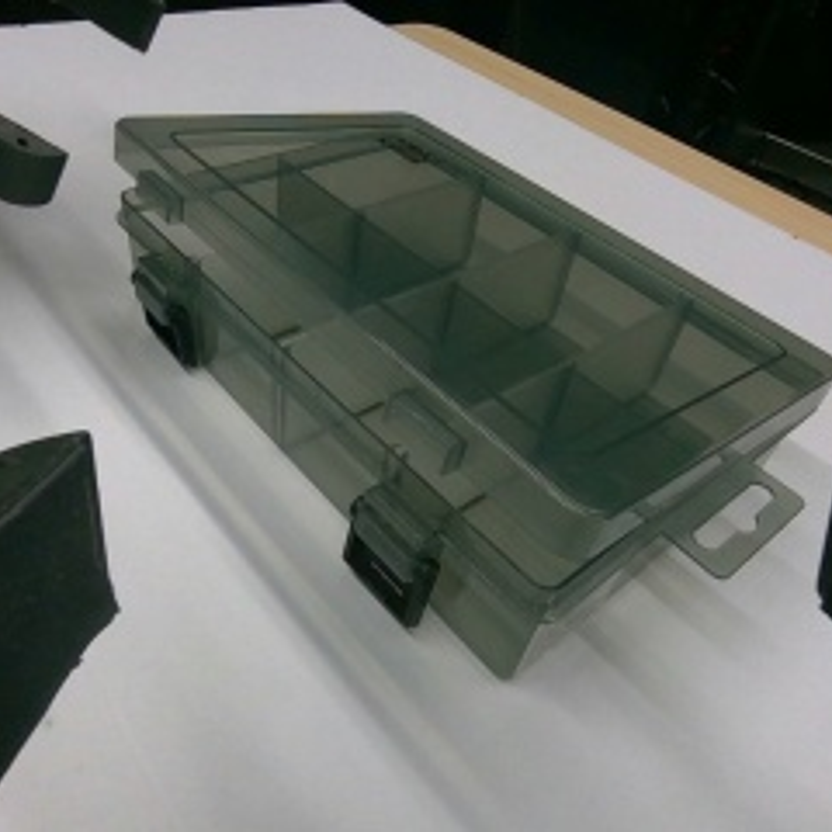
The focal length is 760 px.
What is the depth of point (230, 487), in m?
0.219
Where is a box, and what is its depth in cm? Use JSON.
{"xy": [528, 400], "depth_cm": 20.6}
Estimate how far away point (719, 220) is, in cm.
38.8
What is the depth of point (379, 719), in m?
0.174
